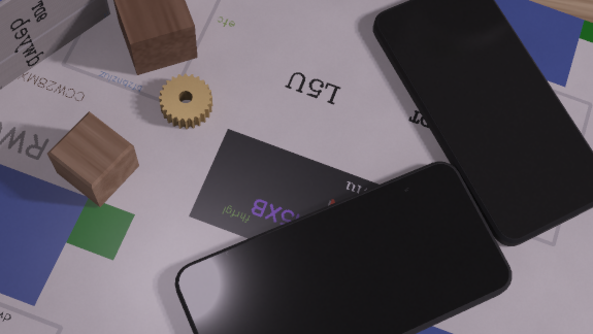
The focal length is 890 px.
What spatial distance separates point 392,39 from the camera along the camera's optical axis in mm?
468

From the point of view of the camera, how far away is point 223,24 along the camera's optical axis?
475 mm

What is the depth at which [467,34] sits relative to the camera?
47.2 cm

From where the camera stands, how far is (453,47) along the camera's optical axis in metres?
0.469

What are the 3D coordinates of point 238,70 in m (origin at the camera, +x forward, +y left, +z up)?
(0.465, 0.030, 0.050)

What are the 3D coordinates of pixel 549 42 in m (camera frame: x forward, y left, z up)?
(0.483, -0.139, 0.068)

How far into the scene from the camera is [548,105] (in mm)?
460

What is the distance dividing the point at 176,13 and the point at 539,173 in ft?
0.650

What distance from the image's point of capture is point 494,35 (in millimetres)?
473

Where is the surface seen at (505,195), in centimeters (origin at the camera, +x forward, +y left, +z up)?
(43.9, -10.4, -1.4)

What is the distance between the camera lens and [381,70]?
470 mm

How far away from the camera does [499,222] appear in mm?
434

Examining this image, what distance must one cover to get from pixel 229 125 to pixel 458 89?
0.394ft

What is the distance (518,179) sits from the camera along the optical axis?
0.443m
